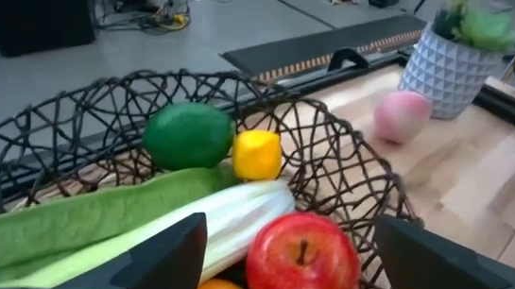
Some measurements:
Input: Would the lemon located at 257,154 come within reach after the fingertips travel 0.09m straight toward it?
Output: Nope.
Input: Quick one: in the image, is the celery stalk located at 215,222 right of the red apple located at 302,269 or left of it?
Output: Left.
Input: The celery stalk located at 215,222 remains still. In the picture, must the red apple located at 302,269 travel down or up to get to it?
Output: Up.
